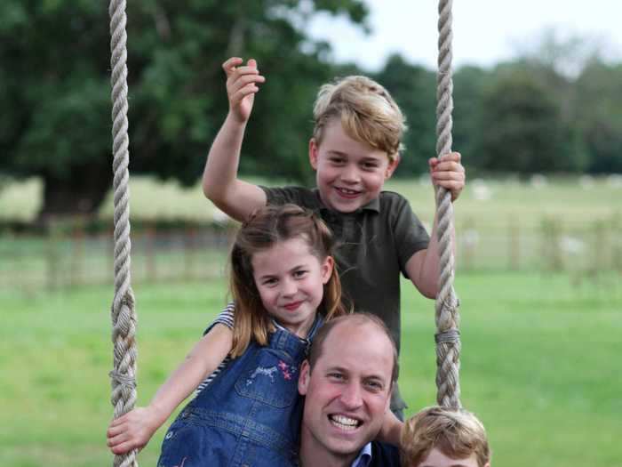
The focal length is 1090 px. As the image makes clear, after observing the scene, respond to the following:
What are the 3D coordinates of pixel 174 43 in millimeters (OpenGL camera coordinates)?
(-3326, 4637, -26547)

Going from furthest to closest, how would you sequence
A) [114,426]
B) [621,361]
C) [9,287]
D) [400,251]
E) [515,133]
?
[515,133] → [9,287] → [621,361] → [400,251] → [114,426]

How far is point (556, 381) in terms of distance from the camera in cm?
1245

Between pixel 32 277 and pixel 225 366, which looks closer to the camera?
pixel 225 366

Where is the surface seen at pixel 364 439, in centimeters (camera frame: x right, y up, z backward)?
(13, -49, -259)

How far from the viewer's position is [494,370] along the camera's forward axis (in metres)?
13.0

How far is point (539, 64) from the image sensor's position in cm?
7881

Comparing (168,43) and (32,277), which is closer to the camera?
(32,277)

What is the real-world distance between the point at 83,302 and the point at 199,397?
1745cm

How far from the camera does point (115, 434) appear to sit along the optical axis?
2537 millimetres

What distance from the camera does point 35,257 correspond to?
2381 centimetres

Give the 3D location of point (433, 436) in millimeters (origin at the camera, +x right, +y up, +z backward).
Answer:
(285, -472, -2535)

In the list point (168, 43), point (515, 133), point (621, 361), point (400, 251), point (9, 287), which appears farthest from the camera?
point (515, 133)

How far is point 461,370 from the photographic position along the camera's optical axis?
13.0m

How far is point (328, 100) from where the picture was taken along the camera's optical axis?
3039 millimetres

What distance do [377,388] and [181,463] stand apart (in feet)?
1.66

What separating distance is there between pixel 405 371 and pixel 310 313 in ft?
32.9

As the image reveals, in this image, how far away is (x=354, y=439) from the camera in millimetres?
2564

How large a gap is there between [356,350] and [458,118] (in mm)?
78188

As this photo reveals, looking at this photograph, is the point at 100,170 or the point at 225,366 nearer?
the point at 225,366

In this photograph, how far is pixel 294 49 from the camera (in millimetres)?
27828

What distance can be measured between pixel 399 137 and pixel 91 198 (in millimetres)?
27065

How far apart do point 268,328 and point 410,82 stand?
62808 millimetres
